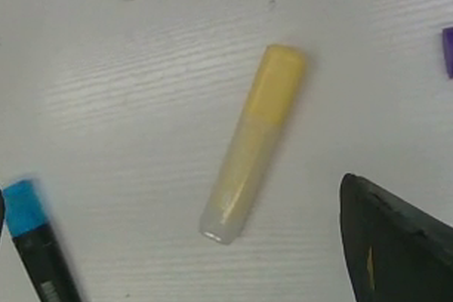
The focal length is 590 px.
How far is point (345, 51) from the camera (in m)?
0.320
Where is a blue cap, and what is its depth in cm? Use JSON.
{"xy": [27, 215], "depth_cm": 38.0}
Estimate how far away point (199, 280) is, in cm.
35.6
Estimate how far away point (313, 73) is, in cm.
32.6
